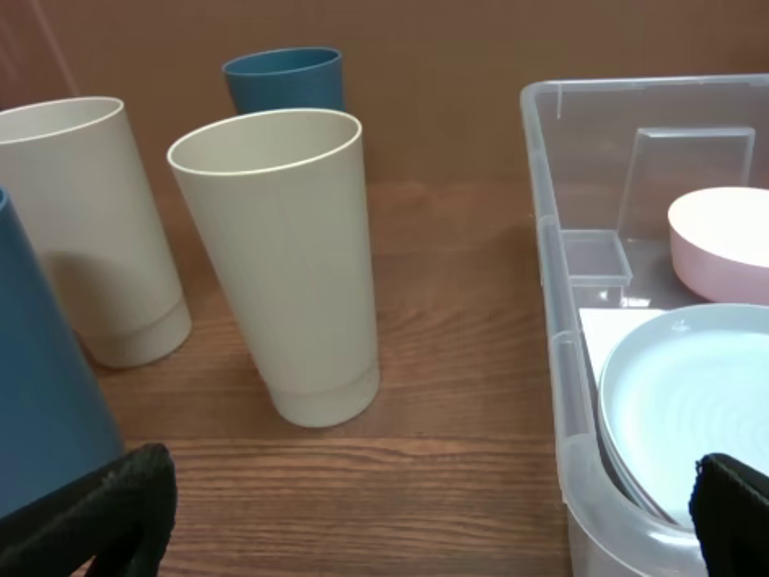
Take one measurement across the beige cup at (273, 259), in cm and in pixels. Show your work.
Physical size ≈ 17.5 cm
Edges: (262, 113), (285, 418)
Size in pixels = √((285 − 262)² + (418 − 113)²) = 306 px
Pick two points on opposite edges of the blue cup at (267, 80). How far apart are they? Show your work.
Physical size ≈ 8.1 cm
Edges: (227, 82), (341, 78)
Size in pixels = √((341 − 227)² + (82 − 78)²) = 114 px
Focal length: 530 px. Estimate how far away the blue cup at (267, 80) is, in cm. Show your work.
Depth = focal length × physical size / size in pixels = 530 × 8.1 / 114 = 37.7 cm
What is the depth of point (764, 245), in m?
0.389
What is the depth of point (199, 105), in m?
0.576
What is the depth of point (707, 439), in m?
0.275
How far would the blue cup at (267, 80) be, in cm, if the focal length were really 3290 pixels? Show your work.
Depth = focal length × physical size / size in pixels = 3290 × 8.1 / 114 = 233.8 cm
